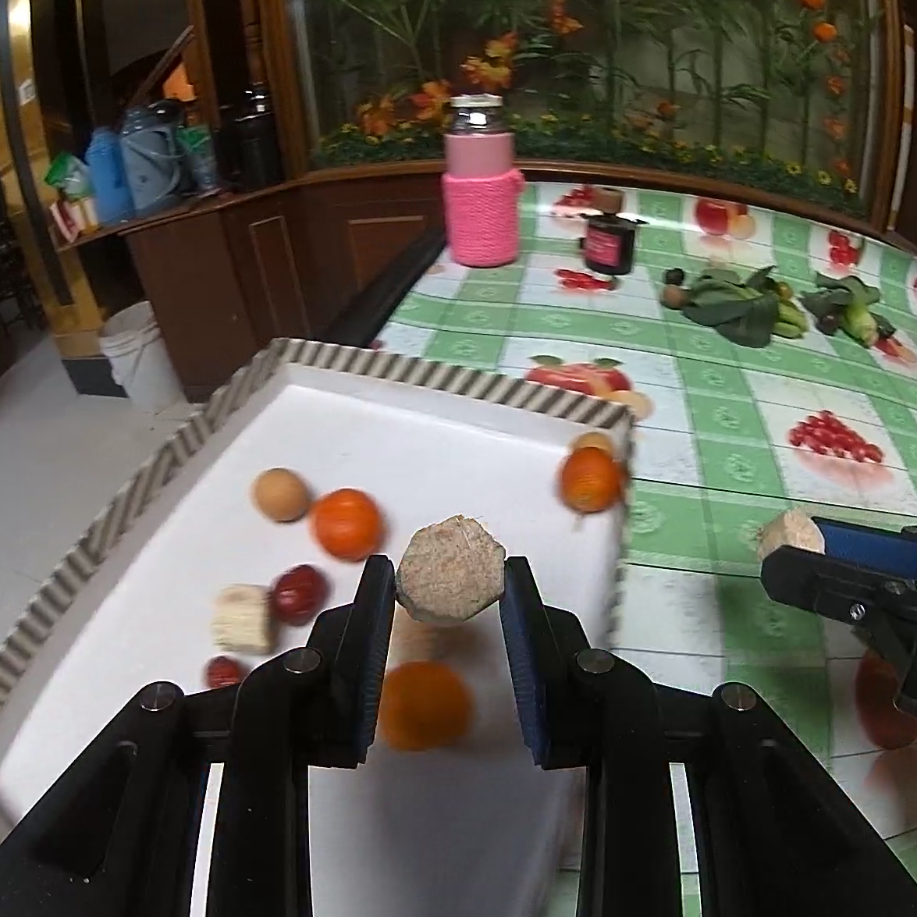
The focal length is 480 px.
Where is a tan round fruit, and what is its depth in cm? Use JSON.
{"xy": [283, 499], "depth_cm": 21.8}
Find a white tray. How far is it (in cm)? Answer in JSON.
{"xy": [435, 851], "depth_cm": 12.3}
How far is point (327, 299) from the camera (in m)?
1.484
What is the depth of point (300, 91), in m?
1.039
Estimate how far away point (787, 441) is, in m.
0.268
